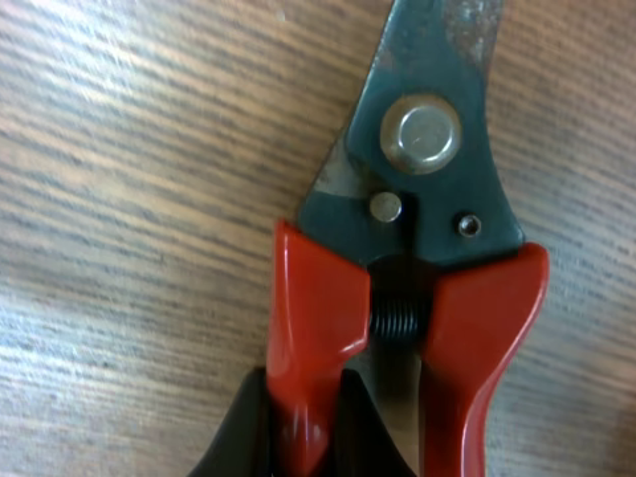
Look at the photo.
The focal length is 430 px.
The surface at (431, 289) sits 8.2 cm from the camera.
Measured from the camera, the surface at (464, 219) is 7.9 cm away.
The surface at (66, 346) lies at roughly 9.0 cm from the camera.
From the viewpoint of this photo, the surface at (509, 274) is 7.9 cm away.
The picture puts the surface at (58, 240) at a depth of 8.4 cm.
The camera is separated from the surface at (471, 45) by 7.4 cm.
